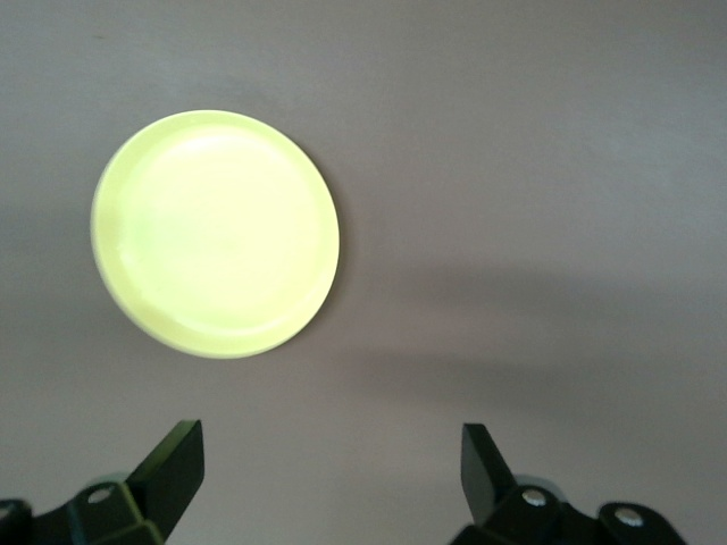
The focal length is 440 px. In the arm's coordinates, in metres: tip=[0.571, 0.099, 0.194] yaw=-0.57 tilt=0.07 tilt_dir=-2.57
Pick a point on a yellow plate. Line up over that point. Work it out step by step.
Yellow plate: at (216, 224)
Going straight down, the gripper lands at: (357, 306)
Error right in the picture: about -0.109 m
Error up in the picture: about 0.066 m
Picture right, in the arm's axes = (cos(yaw), sin(yaw)) = (cos(-0.57), sin(-0.57)) = (0.842, -0.540)
Picture up, in the arm's axes = (-sin(yaw), cos(yaw)) = (0.540, 0.842)
Move = error right * picture right + error up * picture up = -0.109 * (0.842, -0.540) + 0.066 * (0.540, 0.842) = (-0.056, 0.114) m
New position = tip + move = (0.571, 0.099) + (-0.056, 0.114) = (0.515, 0.213) m
Length of the move = sqrt((-0.056)^2 + 0.114^2) = 0.127 m
Lined up to begin with (within 0.02 m)? 0.127 >= 0.02, so no
